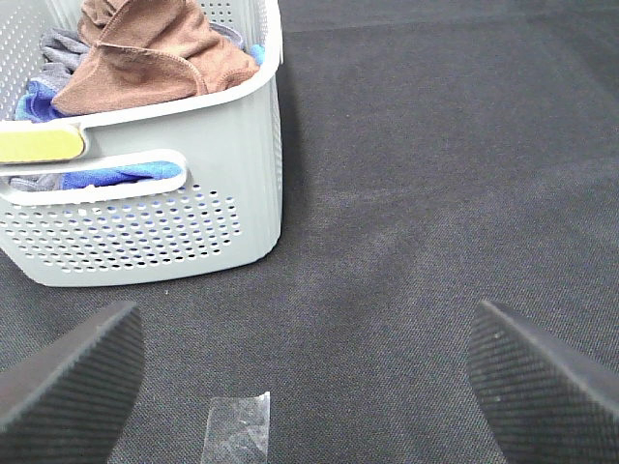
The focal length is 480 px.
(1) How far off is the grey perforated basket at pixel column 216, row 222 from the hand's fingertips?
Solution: That's about 25.9 centimetres.
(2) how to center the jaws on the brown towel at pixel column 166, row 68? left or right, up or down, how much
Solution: Needs 13.2 centimetres left and 3.7 centimetres up to point at the brown towel.
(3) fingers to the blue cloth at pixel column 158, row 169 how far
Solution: It measures 23.9 centimetres.
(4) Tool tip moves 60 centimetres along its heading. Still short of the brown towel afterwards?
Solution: No
